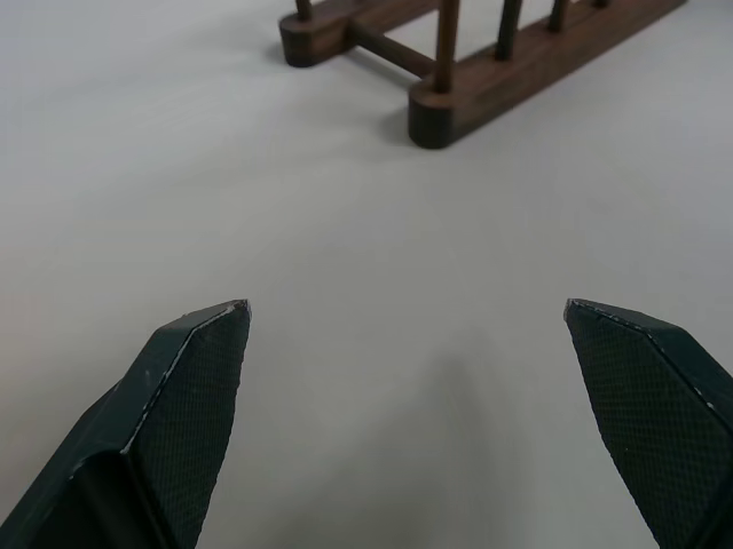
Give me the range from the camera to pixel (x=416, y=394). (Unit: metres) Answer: Approximately 0.120m.
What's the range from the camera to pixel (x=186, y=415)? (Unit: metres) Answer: Approximately 0.069m.
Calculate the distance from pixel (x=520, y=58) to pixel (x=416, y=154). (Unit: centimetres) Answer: Approximately 7.4cm.
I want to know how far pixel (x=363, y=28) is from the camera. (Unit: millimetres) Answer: Approximately 242mm.
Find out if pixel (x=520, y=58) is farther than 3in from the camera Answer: Yes.
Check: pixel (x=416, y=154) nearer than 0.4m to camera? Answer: Yes.
